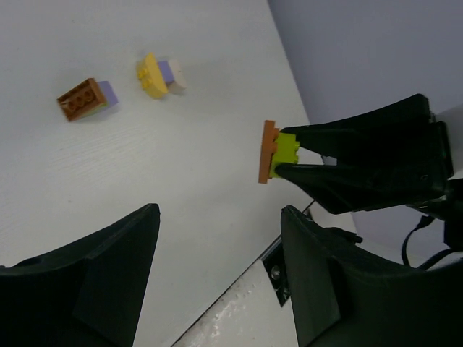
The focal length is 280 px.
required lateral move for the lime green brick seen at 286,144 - right
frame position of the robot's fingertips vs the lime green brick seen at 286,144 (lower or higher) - lower
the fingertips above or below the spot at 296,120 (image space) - below
